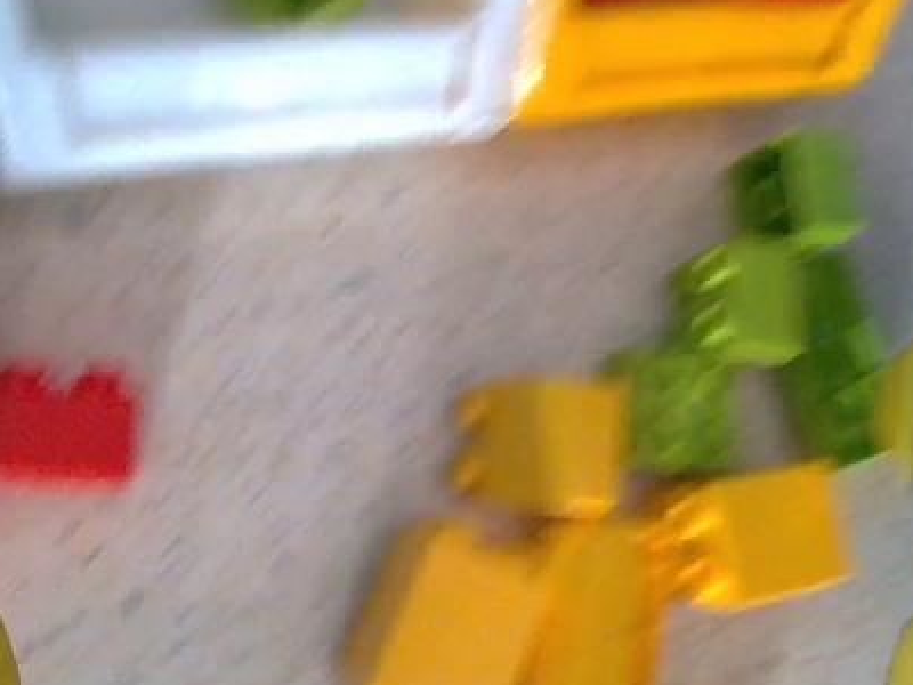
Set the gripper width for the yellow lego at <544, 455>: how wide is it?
4.1 cm

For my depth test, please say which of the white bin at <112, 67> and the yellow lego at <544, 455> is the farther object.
The yellow lego

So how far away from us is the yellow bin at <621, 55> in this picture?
23.0 cm

